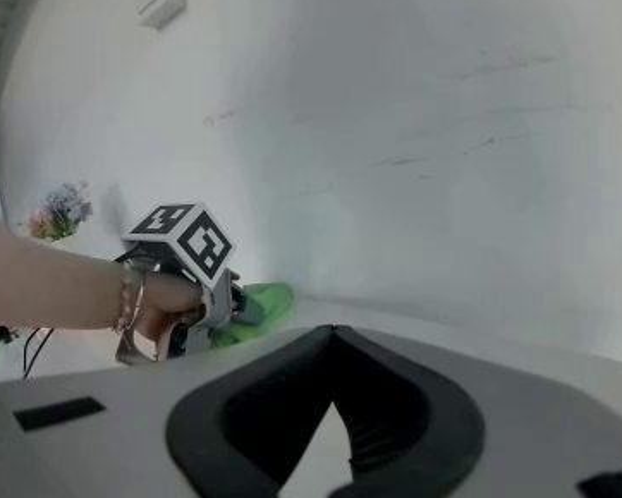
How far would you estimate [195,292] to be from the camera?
24.5 cm

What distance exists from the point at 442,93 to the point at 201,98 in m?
0.370

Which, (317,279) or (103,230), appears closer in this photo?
(317,279)

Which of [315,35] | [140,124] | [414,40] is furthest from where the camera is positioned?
[140,124]

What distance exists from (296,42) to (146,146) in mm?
375

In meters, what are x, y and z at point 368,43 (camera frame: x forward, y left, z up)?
(0.251, -0.067, 0.249)

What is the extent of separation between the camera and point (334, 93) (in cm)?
29.3

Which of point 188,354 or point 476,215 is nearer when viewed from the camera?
point 188,354

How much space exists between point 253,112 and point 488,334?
18.78 inches

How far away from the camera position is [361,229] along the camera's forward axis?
350 mm

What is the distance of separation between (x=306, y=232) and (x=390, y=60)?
26.2 centimetres

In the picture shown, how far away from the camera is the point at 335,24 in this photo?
0.834 ft

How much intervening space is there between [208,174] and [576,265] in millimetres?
575

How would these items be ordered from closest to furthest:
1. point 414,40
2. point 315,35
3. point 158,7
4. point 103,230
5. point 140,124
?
point 414,40 → point 315,35 → point 158,7 → point 140,124 → point 103,230

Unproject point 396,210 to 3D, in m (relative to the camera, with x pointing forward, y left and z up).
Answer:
(0.321, -0.110, 0.048)

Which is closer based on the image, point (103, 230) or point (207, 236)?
point (207, 236)

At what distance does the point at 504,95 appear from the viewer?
21.5cm

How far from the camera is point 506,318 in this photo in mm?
311

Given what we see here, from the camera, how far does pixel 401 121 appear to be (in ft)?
0.905

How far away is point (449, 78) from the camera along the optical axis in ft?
0.764

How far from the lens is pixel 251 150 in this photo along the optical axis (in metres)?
0.372

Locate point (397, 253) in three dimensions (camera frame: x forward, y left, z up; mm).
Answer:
(342, -117, -8)

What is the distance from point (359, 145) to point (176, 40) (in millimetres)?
391
